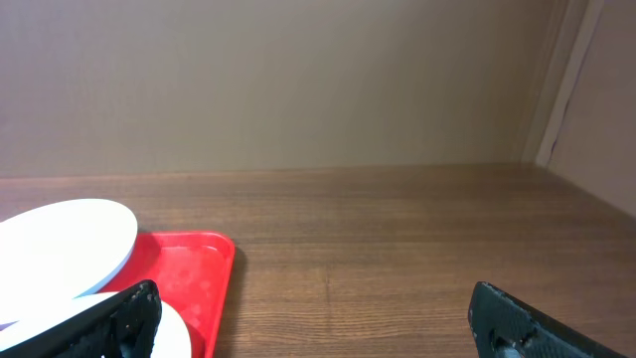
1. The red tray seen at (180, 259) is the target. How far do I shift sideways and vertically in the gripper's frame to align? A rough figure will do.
left: 16 centimeters; down: 17 centimeters
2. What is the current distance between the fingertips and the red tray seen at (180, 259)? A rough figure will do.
33 centimeters
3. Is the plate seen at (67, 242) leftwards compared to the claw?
yes
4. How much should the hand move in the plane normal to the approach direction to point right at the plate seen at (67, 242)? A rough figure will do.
left: 31 centimeters; down: 17 centimeters
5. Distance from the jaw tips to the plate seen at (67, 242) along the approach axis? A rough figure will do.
25 centimeters
